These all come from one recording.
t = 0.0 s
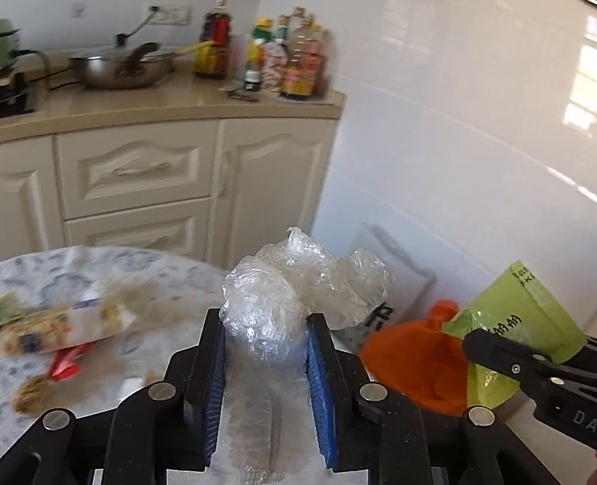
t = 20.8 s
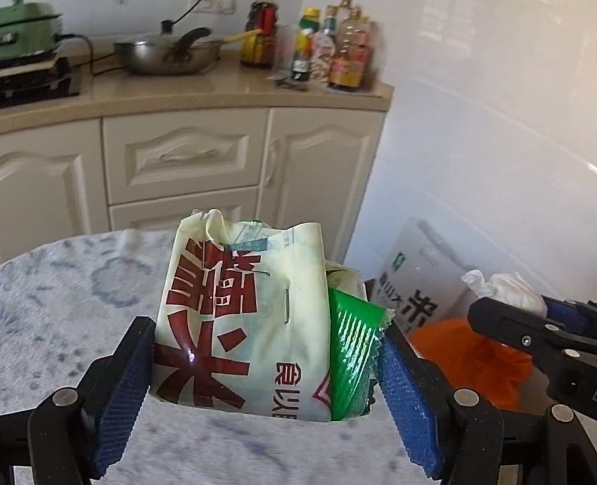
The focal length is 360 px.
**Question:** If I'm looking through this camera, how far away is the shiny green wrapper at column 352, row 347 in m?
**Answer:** 0.096 m

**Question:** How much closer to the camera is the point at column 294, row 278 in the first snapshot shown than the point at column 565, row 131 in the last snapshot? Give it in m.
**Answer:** 0.462 m

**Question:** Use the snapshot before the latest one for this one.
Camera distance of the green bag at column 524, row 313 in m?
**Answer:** 0.166 m

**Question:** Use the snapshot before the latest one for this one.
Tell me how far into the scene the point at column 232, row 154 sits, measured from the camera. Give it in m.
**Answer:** 0.878 m

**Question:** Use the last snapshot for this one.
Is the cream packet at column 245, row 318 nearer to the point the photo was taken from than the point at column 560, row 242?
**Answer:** yes

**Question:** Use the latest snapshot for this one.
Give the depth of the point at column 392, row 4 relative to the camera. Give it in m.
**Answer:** 0.871 m

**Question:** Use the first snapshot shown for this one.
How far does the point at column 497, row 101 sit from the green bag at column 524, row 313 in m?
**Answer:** 0.691 m

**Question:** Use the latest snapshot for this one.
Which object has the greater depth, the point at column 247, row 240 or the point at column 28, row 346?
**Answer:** the point at column 28, row 346

